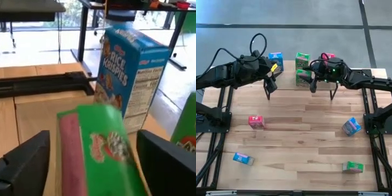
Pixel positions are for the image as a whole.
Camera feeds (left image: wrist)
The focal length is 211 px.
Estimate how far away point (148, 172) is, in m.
0.09
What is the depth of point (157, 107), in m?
2.12
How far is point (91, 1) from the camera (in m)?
2.21
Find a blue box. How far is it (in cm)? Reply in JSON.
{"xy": [131, 72], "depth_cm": 22.9}
